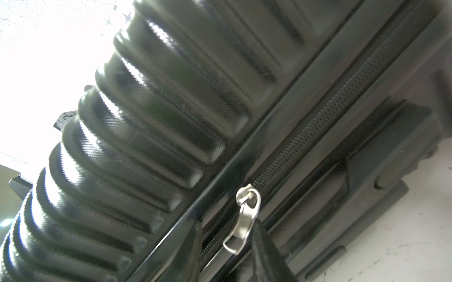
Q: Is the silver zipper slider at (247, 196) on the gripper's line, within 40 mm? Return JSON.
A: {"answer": true}
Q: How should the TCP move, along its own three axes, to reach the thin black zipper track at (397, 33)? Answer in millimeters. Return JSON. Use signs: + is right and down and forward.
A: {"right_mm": 75, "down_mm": -95, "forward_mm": 18}
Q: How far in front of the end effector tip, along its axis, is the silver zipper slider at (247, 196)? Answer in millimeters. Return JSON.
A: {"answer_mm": 7}
